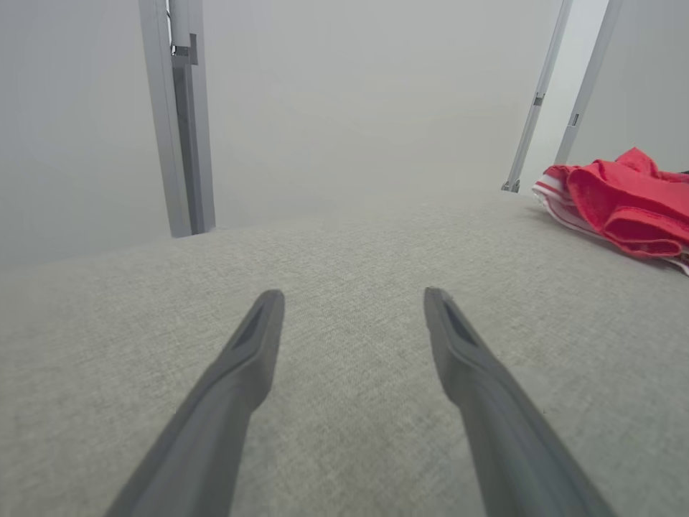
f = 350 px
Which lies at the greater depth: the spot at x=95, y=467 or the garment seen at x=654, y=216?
The garment seen at x=654, y=216

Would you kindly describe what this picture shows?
Two grey gripper fingers reach over a speckled grey surface, with a bundle of red and white fabric on the right and pale panels with metal posts behind.

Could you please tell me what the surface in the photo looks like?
It is a flat, light grey surface with a finely speckled, fabric-like texture.

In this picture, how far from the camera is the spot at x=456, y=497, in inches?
3.8 in

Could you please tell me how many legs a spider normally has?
Eight legs.

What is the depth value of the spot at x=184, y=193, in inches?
19.6 in

